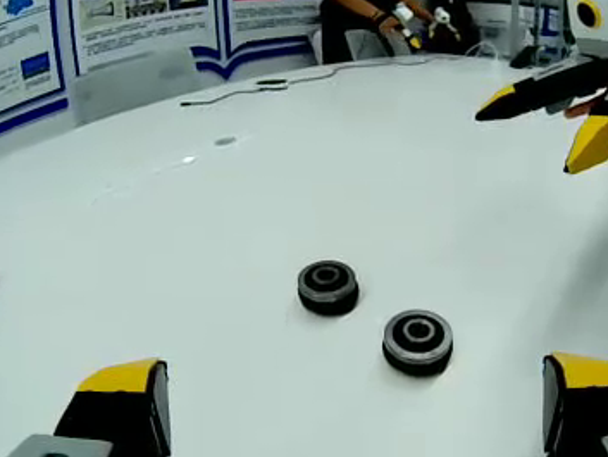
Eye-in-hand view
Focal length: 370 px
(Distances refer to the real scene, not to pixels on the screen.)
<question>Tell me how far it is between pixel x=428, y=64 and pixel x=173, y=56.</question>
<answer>Straight line: 96cm.</answer>
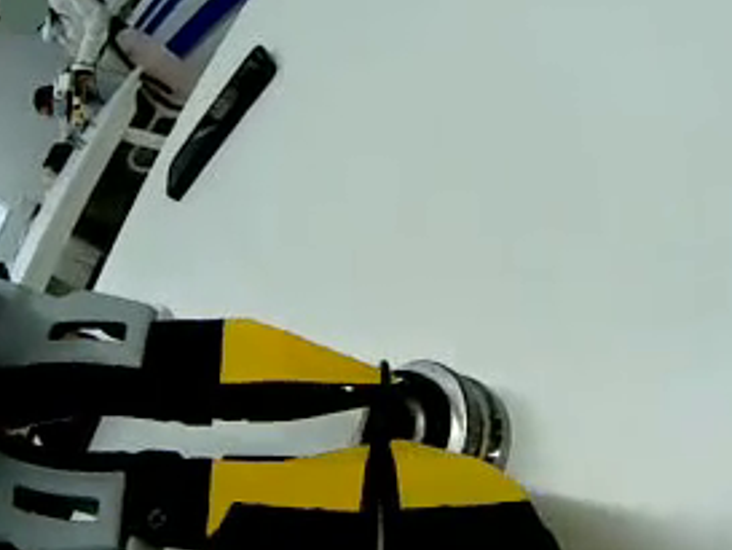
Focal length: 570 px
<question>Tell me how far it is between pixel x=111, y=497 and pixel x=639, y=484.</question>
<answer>Straight line: 12cm.</answer>
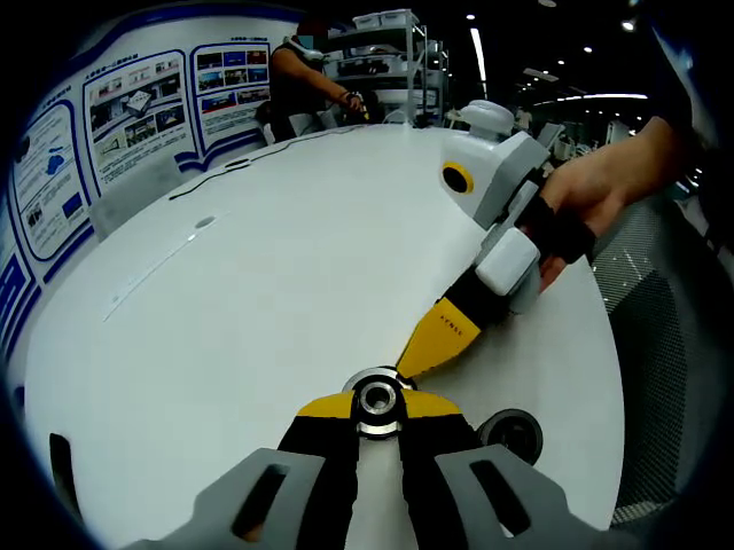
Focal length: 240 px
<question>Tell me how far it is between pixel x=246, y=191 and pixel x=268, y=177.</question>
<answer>Straight line: 9cm.</answer>
